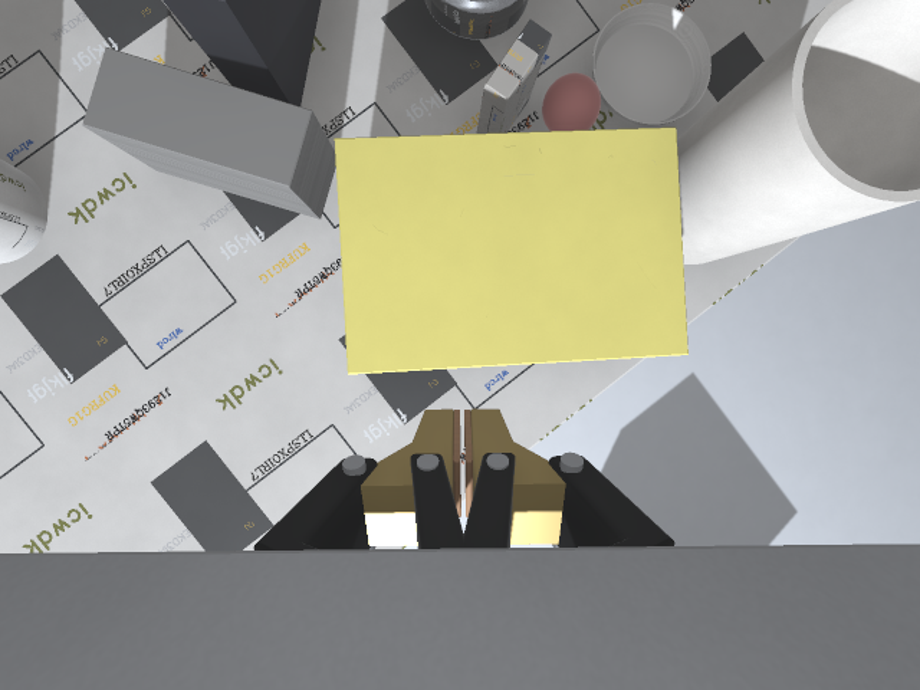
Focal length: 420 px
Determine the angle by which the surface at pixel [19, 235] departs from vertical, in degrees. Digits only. 8
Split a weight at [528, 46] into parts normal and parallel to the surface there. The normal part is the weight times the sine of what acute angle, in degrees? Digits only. 90
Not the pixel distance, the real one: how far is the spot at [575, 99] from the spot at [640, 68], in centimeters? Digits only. 9.0
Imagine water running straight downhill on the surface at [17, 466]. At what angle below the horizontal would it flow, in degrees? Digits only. 0
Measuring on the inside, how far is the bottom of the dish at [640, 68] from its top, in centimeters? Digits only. 1.3
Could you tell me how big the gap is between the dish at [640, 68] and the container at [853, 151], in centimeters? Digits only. 1.7
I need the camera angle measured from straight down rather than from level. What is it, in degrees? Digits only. 3
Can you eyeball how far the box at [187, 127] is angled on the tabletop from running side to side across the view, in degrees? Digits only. 16
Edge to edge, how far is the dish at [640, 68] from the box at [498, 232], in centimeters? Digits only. 4.1
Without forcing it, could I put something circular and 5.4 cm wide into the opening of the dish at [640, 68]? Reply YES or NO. YES
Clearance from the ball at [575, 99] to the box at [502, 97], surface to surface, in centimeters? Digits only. 1.1
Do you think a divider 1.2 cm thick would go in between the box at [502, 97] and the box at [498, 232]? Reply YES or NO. YES
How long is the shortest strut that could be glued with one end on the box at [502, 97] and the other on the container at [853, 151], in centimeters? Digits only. 10.7
